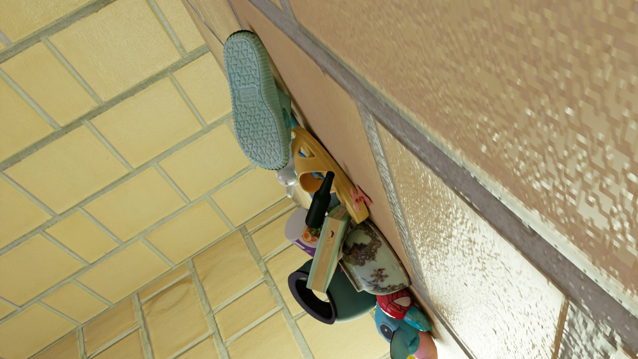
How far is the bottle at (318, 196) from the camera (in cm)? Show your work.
Edge pixels: (330, 171), (311, 228)
Actual span parallel to the image plane ≈ 10.9 cm
Apparent span = √((330 − 311)² + (228 − 171)²) = 60 px
Focal length ≈ 460 px
Depth = focal length × actual span / apparent span = 460 × 10.9 / 60 = 83.6 cm
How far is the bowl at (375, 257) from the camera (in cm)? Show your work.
Edge pixels: (354, 226), (395, 292)
Actual span parallel to the image plane ≈ 15.3 cm
Apparent span = √((395 − 354)² + (292 − 226)²) = 78 px
Depth = focal length × actual span / apparent span = 460 × 15.3 / 78 = 90.2 cm
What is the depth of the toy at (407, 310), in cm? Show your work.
Edge pixels: (376, 295), (431, 330)
Actual span parallel to the image plane ≈ 13.2 cm
Apparent span = √((431 − 376)² + (330 − 295)²) = 65 px
Depth = focal length × actual span / apparent span = 460 × 13.2 / 65 = 93.4 cm
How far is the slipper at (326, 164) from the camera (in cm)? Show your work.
Edge pixels: (291, 129), (366, 219)
Actual span parallel to the image plane ≈ 22.8 cm
Apparent span = √((366 − 291)² + (219 − 129)²) = 117 px
Depth = focal length × actual span / apparent span = 460 × 22.8 / 117 = 89.6 cm
